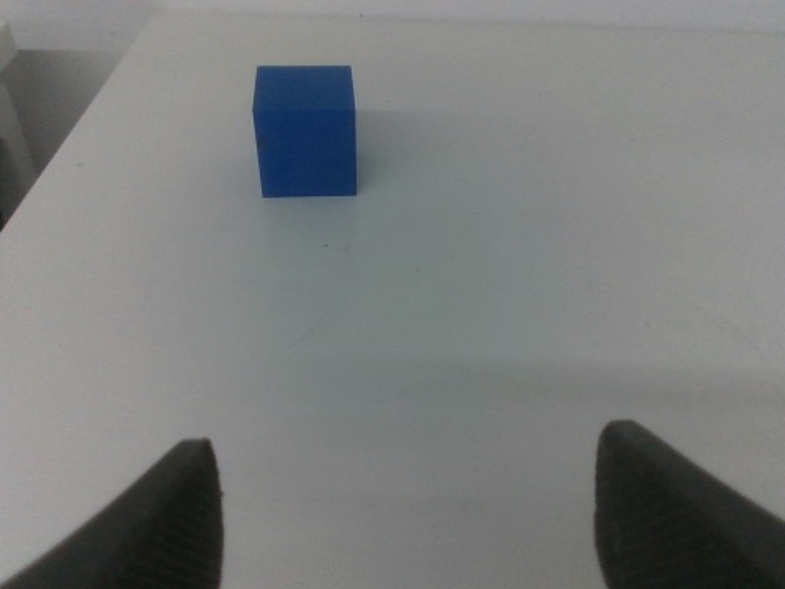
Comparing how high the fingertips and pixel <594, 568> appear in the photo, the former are higher.
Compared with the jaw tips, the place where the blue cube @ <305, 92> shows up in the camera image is higher.
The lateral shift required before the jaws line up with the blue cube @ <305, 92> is 2 inches to the left.
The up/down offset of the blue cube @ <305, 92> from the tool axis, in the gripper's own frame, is 1 inch up.
